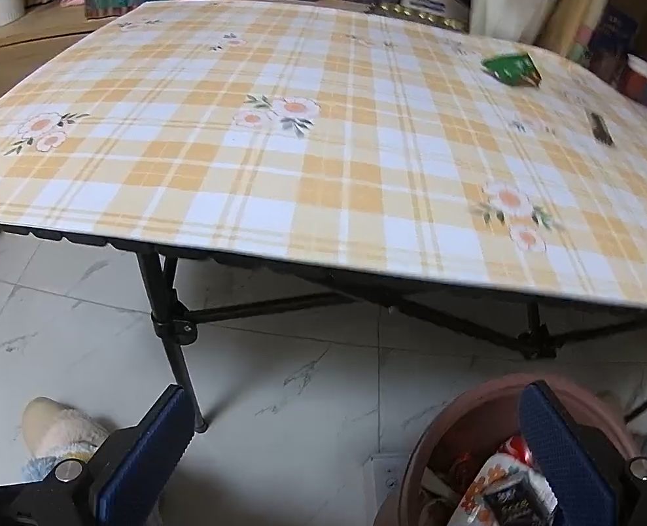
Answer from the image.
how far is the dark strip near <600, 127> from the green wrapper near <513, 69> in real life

Going straight from the green wrapper near <513, 69> to the dark strip near <600, 127> covers 140 millimeters.

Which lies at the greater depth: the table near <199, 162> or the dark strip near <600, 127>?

In this photo, of the table near <199, 162> and the dark strip near <600, 127>, the more distant one is the dark strip.

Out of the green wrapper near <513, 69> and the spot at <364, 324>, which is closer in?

Looking at the green wrapper near <513, 69> and the spot at <364, 324>, the camera sits closer to the green wrapper near <513, 69>.

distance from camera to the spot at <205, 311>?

From the viewpoint of this photo, the spot at <205, 311> is 378 millimeters away.

